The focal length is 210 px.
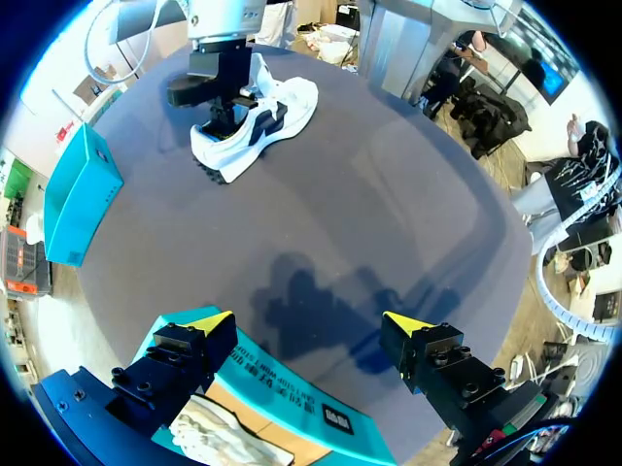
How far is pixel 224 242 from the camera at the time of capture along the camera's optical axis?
32.8 centimetres

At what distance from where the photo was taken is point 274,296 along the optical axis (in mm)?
311

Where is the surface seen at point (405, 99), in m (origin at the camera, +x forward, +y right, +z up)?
(0.712, 0.442, 0.634)

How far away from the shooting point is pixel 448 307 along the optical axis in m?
0.309

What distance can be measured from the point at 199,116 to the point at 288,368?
0.574 m

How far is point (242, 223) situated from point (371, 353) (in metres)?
0.310

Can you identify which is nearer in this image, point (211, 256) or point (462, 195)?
point (211, 256)

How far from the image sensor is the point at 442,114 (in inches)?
54.49

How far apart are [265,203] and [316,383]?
32.1 centimetres

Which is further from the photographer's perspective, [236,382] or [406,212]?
[406,212]

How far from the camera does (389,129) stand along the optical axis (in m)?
0.388

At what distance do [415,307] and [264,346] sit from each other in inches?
10.34

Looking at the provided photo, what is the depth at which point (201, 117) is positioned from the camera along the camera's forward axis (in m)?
0.391

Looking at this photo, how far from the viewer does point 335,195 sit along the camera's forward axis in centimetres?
35.0

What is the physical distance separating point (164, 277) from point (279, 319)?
0.756 ft

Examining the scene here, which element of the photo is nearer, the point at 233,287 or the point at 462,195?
the point at 233,287

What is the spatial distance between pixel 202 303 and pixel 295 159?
1.009 ft

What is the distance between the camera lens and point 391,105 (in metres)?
0.408

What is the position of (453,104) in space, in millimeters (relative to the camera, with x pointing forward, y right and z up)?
(1451, 1549, 1433)

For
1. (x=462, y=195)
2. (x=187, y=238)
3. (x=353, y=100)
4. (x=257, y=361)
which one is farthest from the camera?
(x=353, y=100)

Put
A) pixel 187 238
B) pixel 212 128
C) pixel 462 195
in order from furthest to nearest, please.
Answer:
pixel 462 195, pixel 187 238, pixel 212 128

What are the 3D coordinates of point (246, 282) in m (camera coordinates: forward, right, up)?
(0.315, -0.102, -0.072)

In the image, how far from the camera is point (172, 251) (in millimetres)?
322
